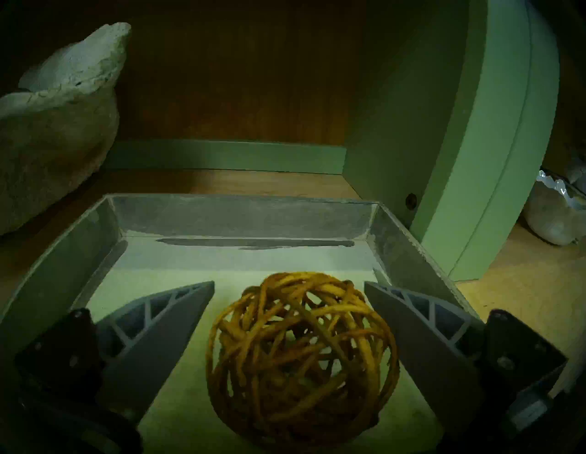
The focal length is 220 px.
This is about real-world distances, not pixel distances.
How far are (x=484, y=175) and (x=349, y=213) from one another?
0.118 meters

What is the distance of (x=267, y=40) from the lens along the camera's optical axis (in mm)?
314

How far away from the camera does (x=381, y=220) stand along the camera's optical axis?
0.212 meters

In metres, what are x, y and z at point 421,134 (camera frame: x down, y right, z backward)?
(-0.086, 0.126, -0.198)

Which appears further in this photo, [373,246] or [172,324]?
[373,246]

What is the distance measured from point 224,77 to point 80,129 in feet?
0.864

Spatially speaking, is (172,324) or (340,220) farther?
(340,220)

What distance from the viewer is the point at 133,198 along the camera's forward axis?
0.631ft

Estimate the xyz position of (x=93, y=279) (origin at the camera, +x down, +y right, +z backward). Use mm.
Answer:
(45, -164, -162)

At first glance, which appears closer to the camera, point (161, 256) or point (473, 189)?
point (473, 189)

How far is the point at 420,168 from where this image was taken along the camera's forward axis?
20.2 cm

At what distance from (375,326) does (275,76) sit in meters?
0.390

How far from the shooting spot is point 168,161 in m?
0.390

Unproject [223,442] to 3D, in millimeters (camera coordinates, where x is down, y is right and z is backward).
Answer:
(106, -32, -89)

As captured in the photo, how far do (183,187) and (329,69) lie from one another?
0.304m

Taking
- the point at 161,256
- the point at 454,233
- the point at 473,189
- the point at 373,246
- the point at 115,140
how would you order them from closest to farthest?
the point at 473,189
the point at 454,233
the point at 161,256
the point at 373,246
the point at 115,140

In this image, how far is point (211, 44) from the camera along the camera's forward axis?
0.308m

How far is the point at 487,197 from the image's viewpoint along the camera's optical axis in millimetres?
147

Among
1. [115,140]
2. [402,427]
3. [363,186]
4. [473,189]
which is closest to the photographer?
[402,427]

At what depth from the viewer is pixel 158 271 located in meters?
0.179

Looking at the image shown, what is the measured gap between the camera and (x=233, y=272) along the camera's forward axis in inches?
7.37

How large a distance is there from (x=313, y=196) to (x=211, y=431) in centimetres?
29.6

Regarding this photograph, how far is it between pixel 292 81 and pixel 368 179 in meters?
0.206
